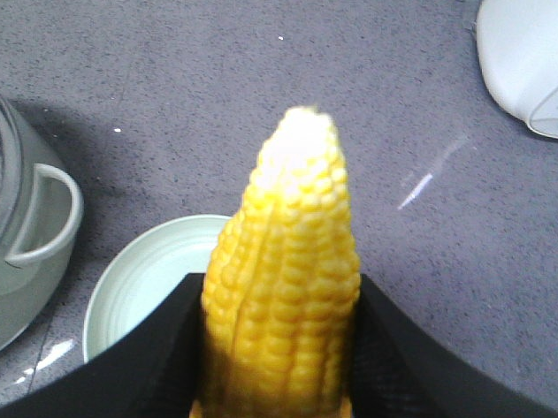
more remote of pixel <322, 86> and pixel <85, 206>: Pixel <322, 86>
camera-to-pixel <32, 40> distance: 48.9 cm
depth to pixel <488, 399>: 6.5 cm
pixel <475, 401> to pixel <32, 40> dist: 56.8 cm
more distant of pixel <475, 401> / pixel <532, 95>: Pixel <532, 95>
